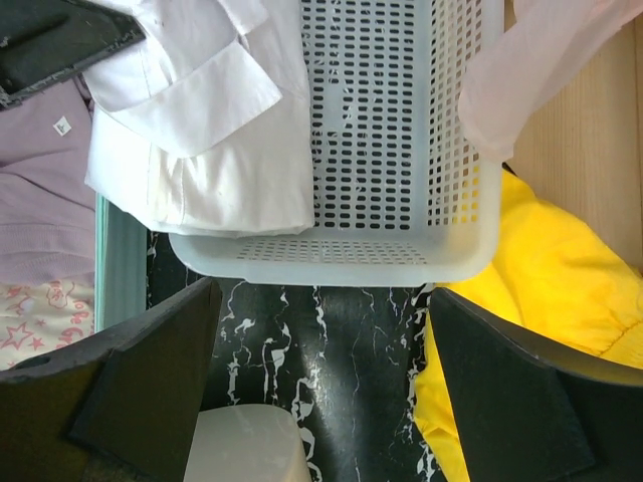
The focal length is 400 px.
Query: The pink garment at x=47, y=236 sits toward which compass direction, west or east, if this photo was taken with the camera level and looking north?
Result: west
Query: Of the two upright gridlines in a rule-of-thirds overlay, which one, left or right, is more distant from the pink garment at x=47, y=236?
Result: right
